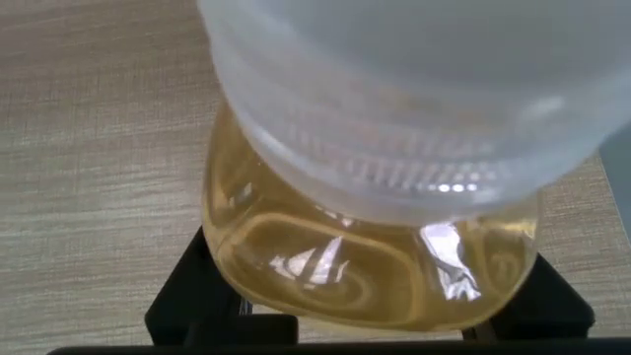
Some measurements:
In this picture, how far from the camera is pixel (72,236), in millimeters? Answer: About 198 millimeters
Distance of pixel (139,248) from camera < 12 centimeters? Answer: Nope
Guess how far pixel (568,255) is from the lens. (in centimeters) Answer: About 19.3 centimeters
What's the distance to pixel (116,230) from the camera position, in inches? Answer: About 7.8 inches
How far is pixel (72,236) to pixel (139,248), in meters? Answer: About 0.044 meters
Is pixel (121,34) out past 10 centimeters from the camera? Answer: Yep
